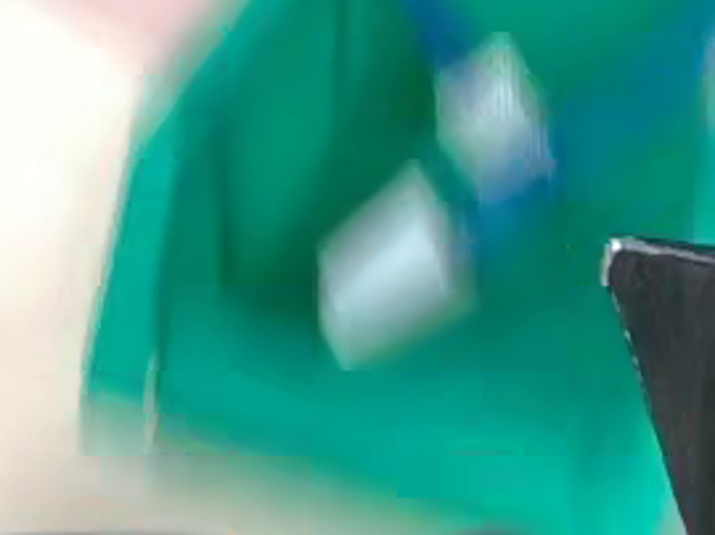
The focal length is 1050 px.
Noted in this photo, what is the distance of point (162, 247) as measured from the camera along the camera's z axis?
20.1cm

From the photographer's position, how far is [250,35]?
0.225 m

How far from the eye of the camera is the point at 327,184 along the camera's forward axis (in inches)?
10.91

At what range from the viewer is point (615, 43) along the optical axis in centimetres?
26.8

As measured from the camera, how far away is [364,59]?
0.936ft

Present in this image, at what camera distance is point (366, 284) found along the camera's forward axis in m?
0.243

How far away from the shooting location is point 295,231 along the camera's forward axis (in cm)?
26.3

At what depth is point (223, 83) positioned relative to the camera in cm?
21.6

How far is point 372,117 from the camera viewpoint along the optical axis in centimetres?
29.4
